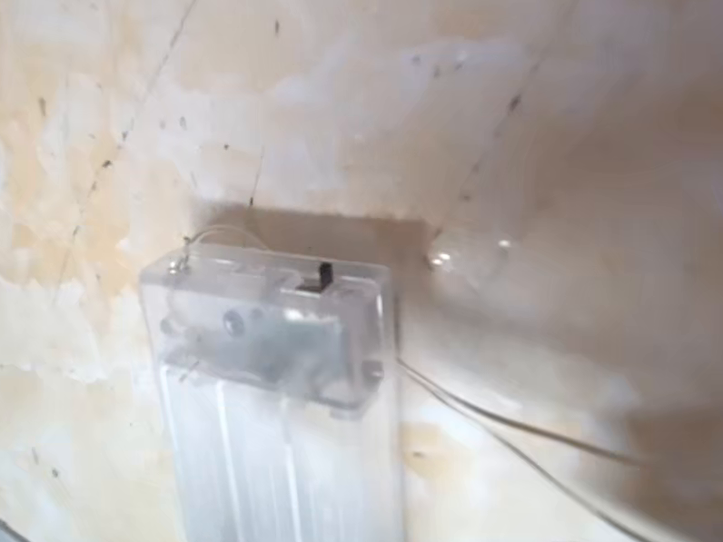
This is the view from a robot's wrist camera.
[request] Do you think the point at x=52, y=395 or the point at x=445, y=472 is closer to the camera?
[reply] point at x=445, y=472
[request] distance from the point at x=479, y=113 to the point at x=445, y=472 in millimetres?
[reply] 68
[request] Is the gap between the camera and the point at x=666, y=456 smaller than 50 mm?
[reply] no
[request] Tell me the distance from the viewpoint to the point at x=479, y=113. Report lengths in millimetres.
[reply] 103
[request] In this picture, how far from the camera is the point at x=33, y=219 in millimetres?
[reply] 159
